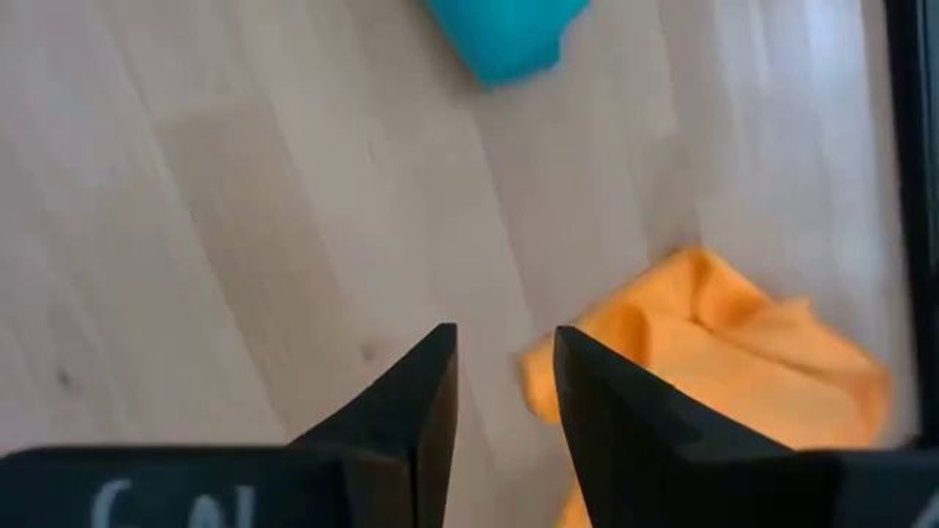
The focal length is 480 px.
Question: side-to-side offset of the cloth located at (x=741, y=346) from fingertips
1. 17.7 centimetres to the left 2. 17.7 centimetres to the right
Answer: 2

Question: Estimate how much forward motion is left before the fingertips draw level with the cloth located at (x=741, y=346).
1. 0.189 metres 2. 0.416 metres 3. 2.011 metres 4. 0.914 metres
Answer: 1

